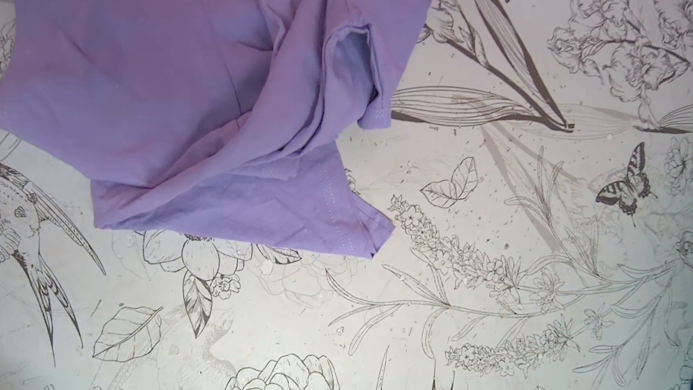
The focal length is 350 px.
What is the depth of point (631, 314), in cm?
40.3
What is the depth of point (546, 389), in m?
0.378
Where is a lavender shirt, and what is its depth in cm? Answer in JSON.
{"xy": [192, 91], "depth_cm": 25.0}
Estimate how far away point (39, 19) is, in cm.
24.1
